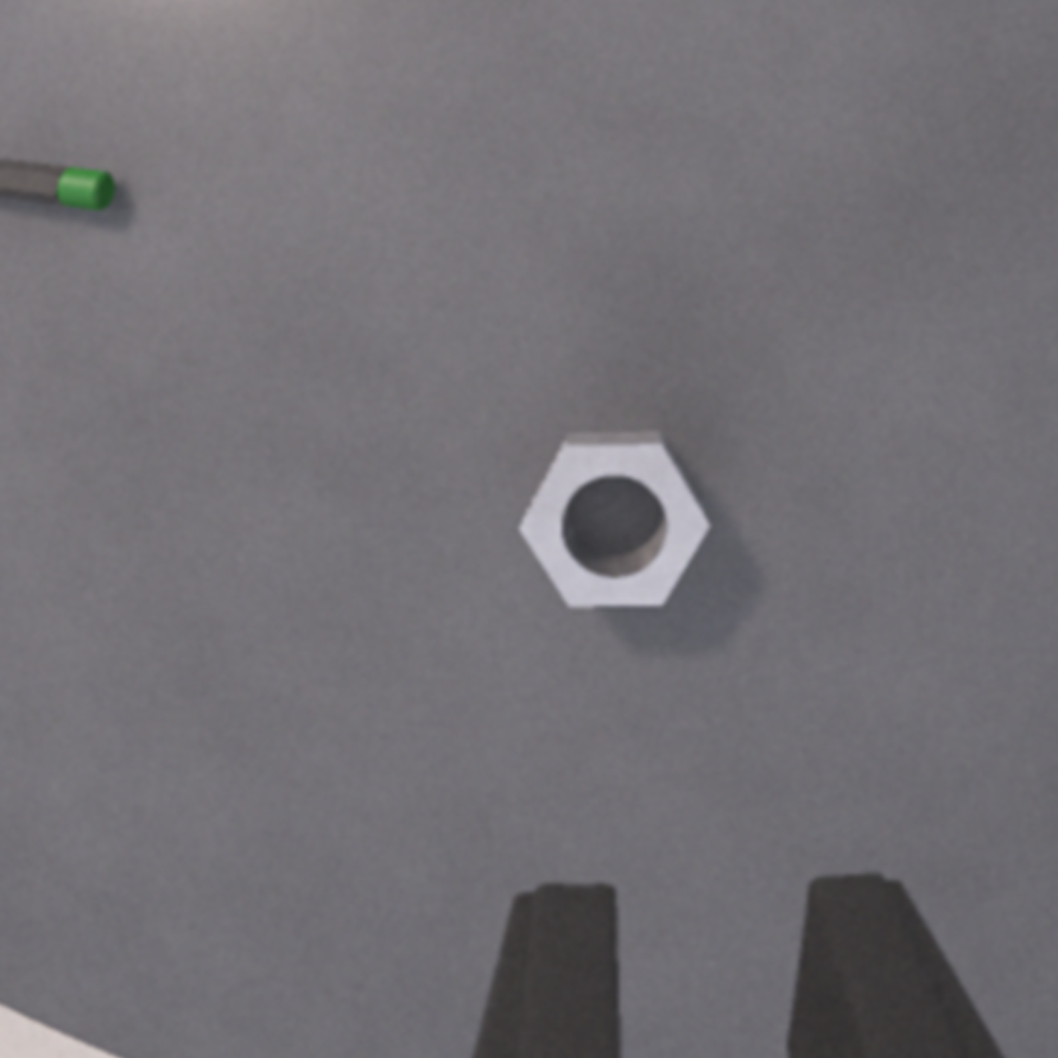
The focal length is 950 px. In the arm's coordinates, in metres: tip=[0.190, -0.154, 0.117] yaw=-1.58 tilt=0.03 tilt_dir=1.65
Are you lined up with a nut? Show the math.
Nut: at (603, 568)
Where the gripper would land: (666, 597)
Error right in the image ≈ -0.015 m
Error up in the image ≈ 0.005 m
Image right, in the arm's axes = (cos(yaw), sin(yaw)) = (cos(-1.58), sin(-1.58)) = (-0.009, -1.000)
Image up, in the arm's axes = (-sin(yaw), cos(yaw)) = (1.000, -0.009)
Move = error right * image right + error up * image up = -0.015 * (-0.009, -1.000) + 0.005 * (1.000, -0.009) = (0.005, 0.015) m
Target = tip + move = (0.190, -0.154) + (0.005, 0.015) = (0.195, -0.139) m
Distance to move = sqrt(0.005^2 + 0.015^2) = 0.016 m
Lined up (within 0.02 m)? 0.016 < 0.02, so yes
